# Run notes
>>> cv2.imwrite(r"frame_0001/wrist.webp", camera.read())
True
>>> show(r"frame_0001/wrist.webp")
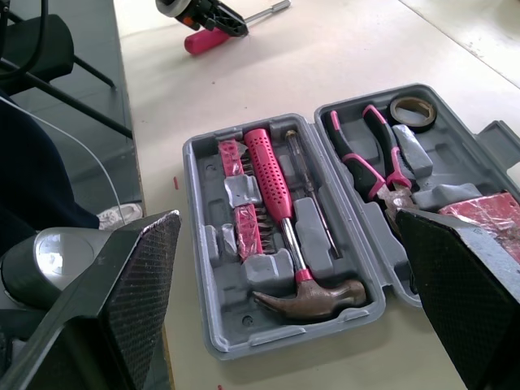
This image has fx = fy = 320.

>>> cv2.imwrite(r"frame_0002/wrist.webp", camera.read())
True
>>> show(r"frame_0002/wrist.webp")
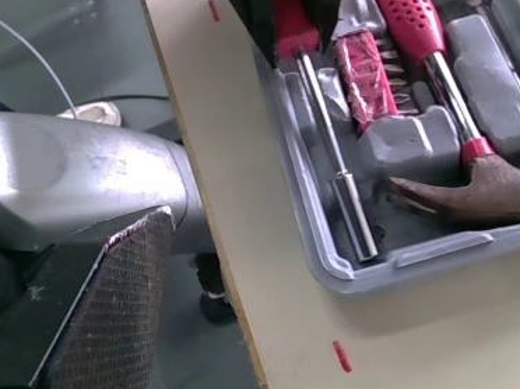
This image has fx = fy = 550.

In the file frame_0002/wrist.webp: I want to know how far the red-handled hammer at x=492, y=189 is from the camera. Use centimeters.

19.0

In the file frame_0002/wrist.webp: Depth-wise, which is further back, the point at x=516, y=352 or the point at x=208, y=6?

point at x=208, y=6

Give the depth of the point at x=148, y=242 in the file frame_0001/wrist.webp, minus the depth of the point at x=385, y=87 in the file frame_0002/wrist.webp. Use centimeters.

-14.1

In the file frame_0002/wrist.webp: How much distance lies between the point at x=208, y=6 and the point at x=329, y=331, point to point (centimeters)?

17.3

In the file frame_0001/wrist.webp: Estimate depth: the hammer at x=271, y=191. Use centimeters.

26.1

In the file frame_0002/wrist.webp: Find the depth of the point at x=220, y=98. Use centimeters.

25.6

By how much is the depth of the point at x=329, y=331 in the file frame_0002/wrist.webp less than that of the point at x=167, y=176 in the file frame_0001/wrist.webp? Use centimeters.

10.5

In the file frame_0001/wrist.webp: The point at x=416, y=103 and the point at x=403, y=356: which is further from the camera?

point at x=416, y=103

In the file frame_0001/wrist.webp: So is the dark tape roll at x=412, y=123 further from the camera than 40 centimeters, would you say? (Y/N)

N

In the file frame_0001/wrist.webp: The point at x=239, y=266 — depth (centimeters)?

23.5

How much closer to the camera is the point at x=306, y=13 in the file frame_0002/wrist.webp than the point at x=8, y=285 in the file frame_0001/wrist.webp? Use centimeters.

10.1

